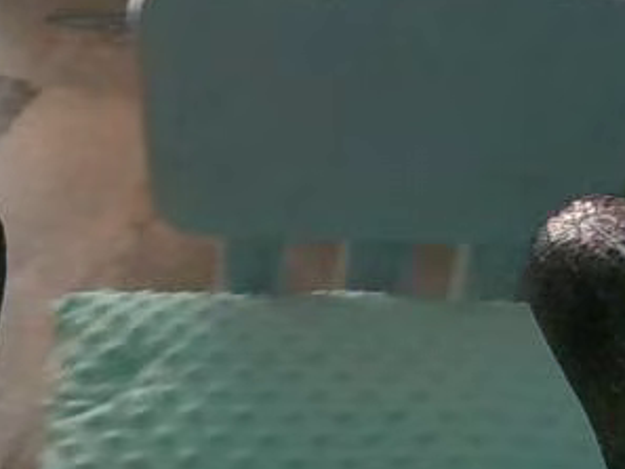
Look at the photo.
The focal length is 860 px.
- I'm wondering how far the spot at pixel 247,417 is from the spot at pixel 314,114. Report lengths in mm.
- Approximately 200 millimeters.
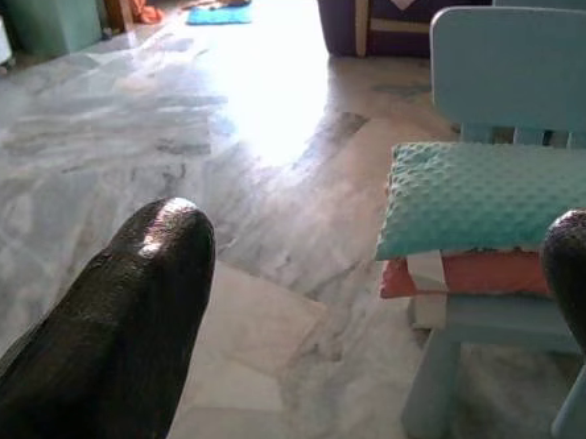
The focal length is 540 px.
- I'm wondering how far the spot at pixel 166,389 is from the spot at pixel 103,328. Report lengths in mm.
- Approximately 21 millimeters.
